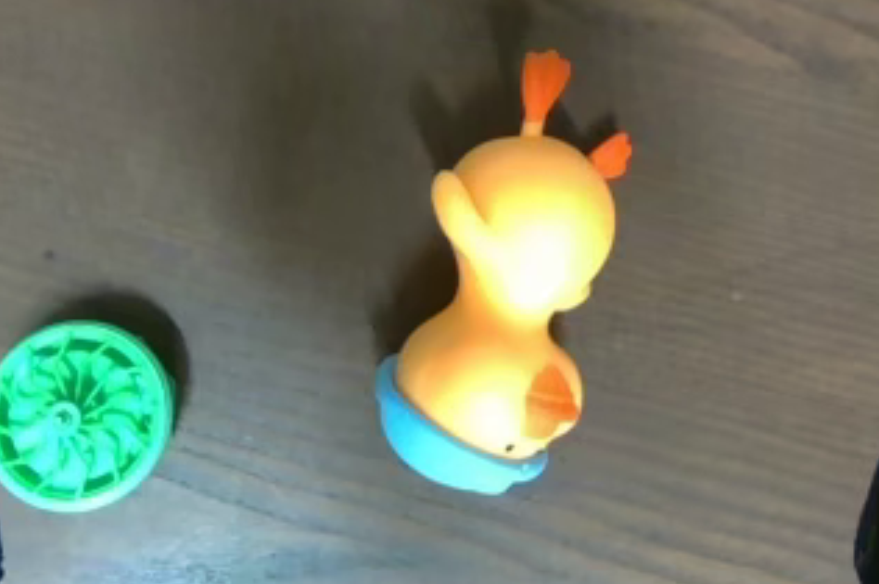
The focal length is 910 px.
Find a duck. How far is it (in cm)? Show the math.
Pixel: (479, 385)
Endpoints: (452, 484), (553, 137)
Size in pixels = √((553 − 452)² + (484 − 137)²) = 361 px
Actual size ≈ 10.1 cm
Distance = focal length × actual size / size in pixels = 910 × 10.1 / 361 = 25.5 cm
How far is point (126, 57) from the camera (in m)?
0.293
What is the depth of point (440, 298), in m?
0.291
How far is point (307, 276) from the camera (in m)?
0.287
